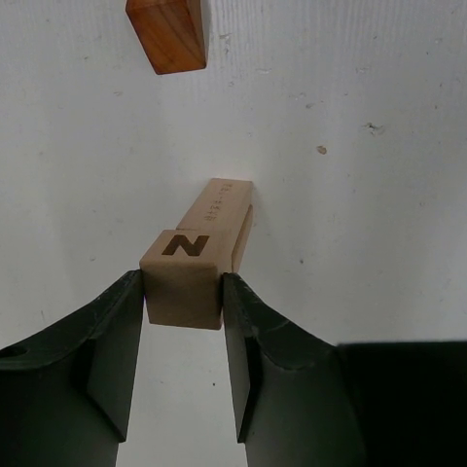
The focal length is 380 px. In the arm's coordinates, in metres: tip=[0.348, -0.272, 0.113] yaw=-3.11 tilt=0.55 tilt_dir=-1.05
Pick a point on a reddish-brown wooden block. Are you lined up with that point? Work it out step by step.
Reddish-brown wooden block: at (166, 24)
Going straight down, the gripper lands at: (181, 280)
Gap right in the image ≈ -0.028 m
Gap up in the image ≈ 0.096 m
Image right, in the arm's axes = (cos(yaw), sin(yaw)) = (cos(-3.11), sin(-3.11)) = (-1.000, -0.032)
Image up, in the arm's axes = (-sin(yaw), cos(yaw)) = (0.032, -1.000)
Move = gap right × image right + gap up × image up = -0.028 × (-1.000, -0.032) + 0.096 × (0.032, -1.000) = (0.031, -0.095) m
Goal = tip + move = (0.348, -0.272) + (0.031, -0.095) = (0.379, -0.367) m
Length of the move = √(0.031² + (-0.095)²) = 0.100 m
Lined up (within 0.02 m)? 0.100 ≥ 0.02, so no
